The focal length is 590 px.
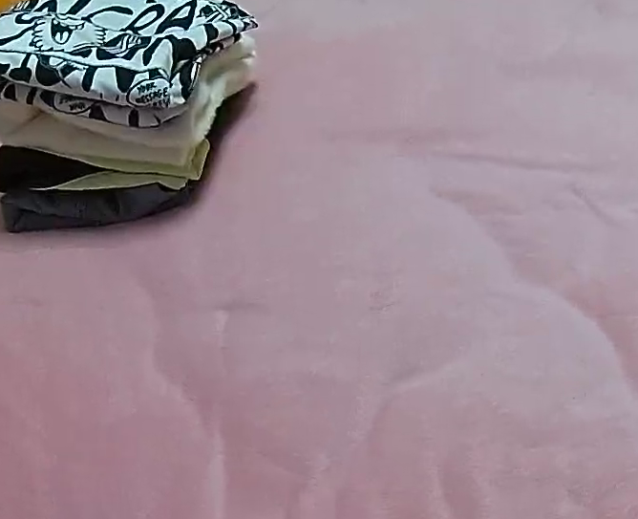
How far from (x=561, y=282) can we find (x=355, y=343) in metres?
0.22

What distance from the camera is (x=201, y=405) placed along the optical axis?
1.710ft

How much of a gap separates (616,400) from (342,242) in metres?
0.32

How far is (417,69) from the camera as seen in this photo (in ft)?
2.88

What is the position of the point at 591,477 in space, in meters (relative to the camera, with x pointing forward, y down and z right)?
(0.422, 0.174, 0.221)

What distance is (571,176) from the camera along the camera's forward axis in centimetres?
67.0

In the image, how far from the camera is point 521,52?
904 mm

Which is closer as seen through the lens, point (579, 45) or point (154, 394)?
point (154, 394)

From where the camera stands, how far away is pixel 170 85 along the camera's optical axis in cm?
60.1

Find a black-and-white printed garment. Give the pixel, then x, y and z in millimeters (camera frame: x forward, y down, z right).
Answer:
(107, 40), at (641, -266, -255)

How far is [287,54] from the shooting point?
3.122 feet

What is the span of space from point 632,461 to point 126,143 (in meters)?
0.61

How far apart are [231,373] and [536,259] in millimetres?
327

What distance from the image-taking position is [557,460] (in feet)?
1.44

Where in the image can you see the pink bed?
(508, 298)

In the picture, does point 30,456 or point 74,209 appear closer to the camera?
point 30,456

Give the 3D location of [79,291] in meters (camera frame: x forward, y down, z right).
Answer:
(0.640, 0.026, -0.275)

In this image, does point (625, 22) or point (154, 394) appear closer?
point (154, 394)

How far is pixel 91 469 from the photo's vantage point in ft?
1.59
